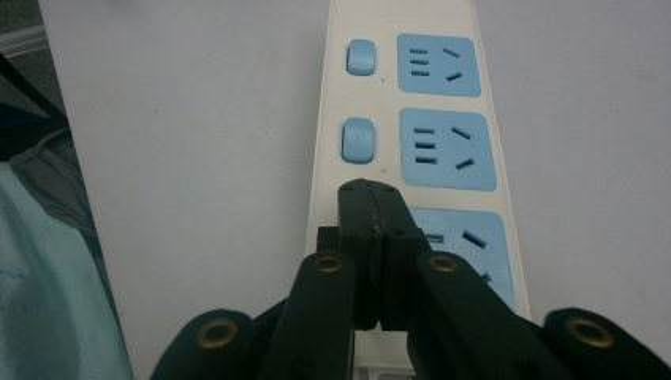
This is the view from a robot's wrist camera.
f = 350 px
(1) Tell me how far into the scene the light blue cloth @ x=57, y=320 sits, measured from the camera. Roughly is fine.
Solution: roughly 18cm
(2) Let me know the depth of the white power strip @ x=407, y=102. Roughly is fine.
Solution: roughly 14cm
